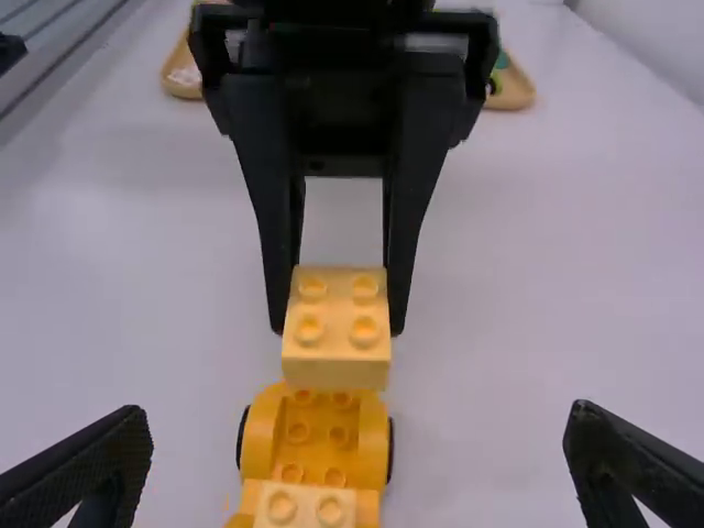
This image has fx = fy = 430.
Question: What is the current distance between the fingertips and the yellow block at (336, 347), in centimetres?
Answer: about 3.6 cm

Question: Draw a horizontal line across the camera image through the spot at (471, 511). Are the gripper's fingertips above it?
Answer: yes

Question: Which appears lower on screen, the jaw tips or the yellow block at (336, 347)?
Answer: the jaw tips

